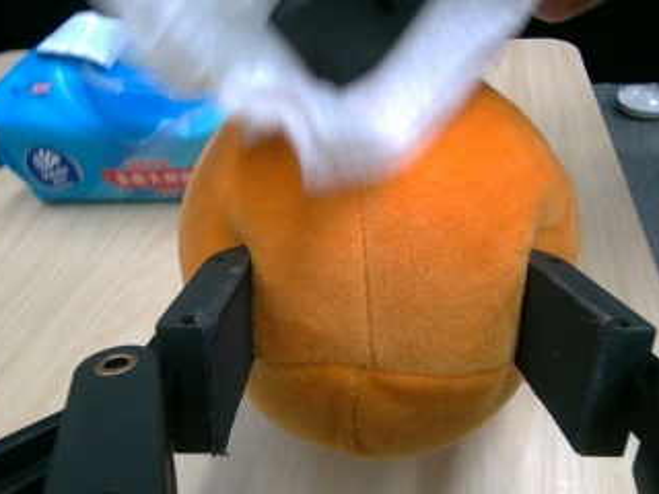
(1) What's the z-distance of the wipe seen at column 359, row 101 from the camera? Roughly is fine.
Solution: 3 inches
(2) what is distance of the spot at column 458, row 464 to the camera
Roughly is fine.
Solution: 6 inches
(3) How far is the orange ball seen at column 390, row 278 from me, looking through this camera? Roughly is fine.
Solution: 3 inches
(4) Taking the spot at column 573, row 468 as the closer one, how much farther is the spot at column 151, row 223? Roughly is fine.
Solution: 5 inches
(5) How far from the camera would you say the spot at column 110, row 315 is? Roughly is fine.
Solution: 9 inches
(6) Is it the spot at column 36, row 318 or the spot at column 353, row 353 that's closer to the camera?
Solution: the spot at column 353, row 353
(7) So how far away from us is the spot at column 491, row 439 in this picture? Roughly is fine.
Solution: 6 inches
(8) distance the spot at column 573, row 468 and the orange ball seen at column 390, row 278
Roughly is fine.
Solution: 5 inches
